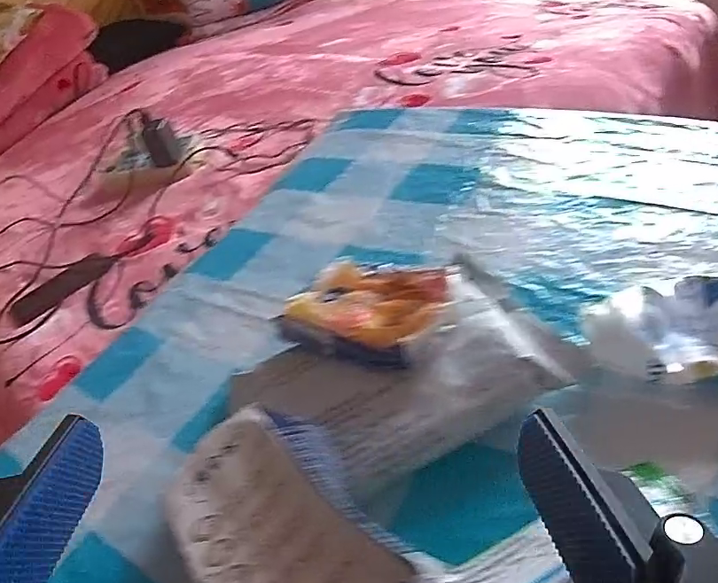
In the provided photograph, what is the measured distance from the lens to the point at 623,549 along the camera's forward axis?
7.0cm

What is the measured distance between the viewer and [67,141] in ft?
3.74

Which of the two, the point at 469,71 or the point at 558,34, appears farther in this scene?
the point at 558,34

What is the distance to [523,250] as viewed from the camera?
29.9 cm

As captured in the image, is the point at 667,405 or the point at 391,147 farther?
the point at 391,147

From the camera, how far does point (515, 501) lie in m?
0.18

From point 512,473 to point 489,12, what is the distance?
130.8cm

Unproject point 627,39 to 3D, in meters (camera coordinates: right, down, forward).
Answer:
(0.512, -0.461, 0.857)

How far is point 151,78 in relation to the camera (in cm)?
141.6

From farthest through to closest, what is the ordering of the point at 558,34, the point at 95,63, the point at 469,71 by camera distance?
the point at 95,63 > the point at 558,34 > the point at 469,71

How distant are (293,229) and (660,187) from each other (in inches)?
9.94

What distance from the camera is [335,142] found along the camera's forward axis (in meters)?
0.48

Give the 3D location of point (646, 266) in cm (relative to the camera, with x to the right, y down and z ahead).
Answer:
(15.5, -1.2, 26.6)

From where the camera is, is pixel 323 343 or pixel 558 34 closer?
pixel 323 343

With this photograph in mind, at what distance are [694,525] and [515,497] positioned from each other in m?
0.12

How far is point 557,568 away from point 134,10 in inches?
94.22

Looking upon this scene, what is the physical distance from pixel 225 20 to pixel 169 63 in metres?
0.40

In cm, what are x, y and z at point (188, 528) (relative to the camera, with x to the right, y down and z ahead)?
(-5.7, 8.3, 17.0)

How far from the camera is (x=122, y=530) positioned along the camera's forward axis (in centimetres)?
20.4

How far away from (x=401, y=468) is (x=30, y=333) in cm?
48.2

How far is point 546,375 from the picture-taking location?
206 millimetres

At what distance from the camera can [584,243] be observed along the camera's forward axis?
0.960 feet

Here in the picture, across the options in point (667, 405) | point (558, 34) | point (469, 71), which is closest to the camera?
point (667, 405)
